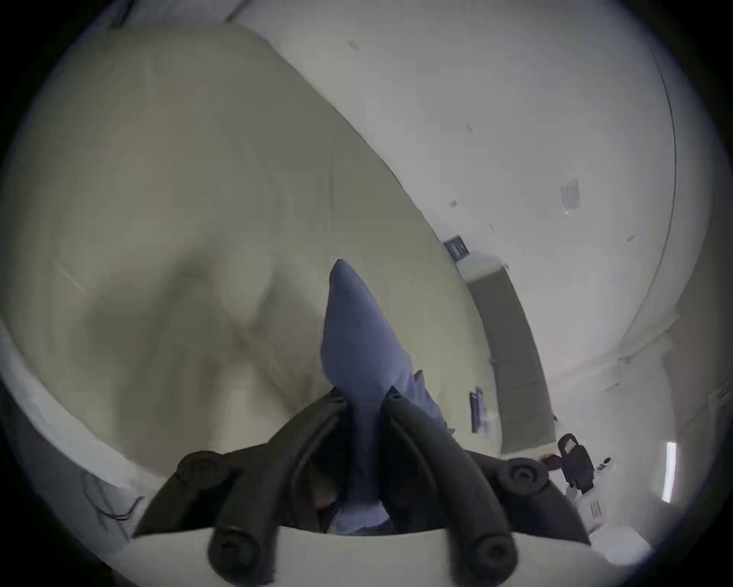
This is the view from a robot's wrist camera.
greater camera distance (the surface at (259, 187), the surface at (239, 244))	surface at (259, 187)
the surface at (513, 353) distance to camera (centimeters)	97.4
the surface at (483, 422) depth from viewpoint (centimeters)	68.4
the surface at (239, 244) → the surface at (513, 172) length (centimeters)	132.9
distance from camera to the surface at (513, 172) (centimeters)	89.8
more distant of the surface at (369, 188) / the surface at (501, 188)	surface at (501, 188)
